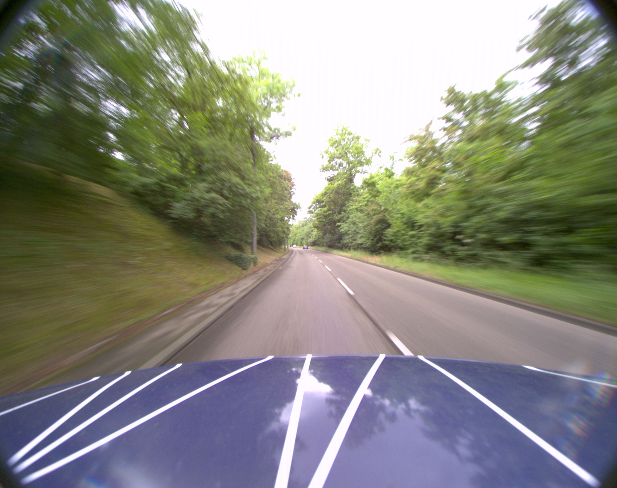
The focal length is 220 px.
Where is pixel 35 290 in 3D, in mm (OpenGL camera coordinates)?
(-4708, -750, -3722)

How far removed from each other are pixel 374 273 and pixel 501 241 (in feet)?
19.1

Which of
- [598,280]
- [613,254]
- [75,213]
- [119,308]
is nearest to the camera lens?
[119,308]

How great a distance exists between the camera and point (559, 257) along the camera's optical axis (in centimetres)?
586

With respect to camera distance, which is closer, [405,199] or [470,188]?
[470,188]

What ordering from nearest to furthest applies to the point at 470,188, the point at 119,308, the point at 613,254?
the point at 119,308 → the point at 613,254 → the point at 470,188

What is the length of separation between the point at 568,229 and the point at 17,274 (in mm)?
12108

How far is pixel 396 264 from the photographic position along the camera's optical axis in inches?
493

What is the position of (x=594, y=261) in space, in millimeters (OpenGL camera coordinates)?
(7265, -386, -5517)

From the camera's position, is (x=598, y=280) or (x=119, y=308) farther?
(x=598, y=280)

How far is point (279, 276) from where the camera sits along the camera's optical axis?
1175 cm

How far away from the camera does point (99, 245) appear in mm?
5838

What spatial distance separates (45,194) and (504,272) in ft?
47.6

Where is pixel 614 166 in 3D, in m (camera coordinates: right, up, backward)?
(7.45, 1.96, -5.30)

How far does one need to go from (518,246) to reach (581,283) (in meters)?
1.64

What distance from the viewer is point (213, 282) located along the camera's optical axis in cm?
818

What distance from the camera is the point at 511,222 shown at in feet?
24.9

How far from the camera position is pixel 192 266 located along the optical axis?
8658 millimetres

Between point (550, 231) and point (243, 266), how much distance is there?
11.7 metres

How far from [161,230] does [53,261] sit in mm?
5810

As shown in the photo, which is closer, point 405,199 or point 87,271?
point 87,271

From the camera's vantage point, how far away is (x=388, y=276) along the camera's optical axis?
1085 cm

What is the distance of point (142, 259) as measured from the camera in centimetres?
664
